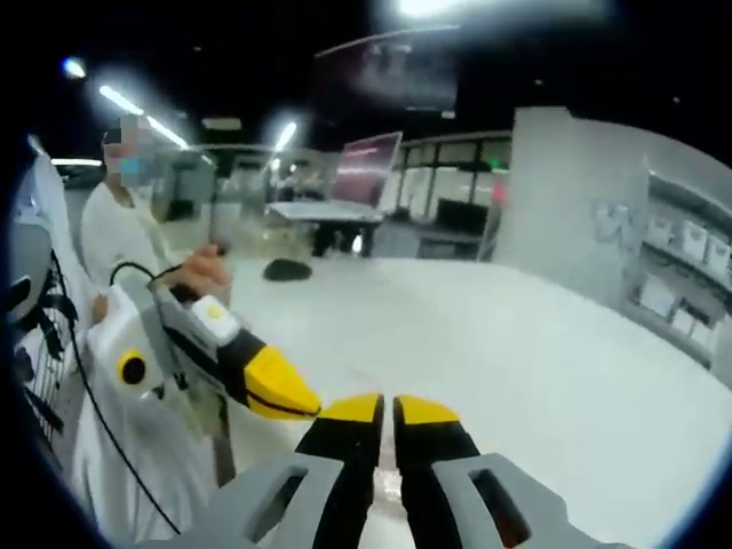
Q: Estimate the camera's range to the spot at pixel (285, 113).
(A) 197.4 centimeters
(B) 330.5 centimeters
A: B
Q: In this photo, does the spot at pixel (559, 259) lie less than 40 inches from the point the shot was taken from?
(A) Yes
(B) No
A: B
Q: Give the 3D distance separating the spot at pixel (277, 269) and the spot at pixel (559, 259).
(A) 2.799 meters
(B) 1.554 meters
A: A
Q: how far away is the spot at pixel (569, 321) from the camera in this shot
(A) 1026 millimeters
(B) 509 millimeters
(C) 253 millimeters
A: B
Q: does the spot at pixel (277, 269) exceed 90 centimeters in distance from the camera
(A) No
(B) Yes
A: A
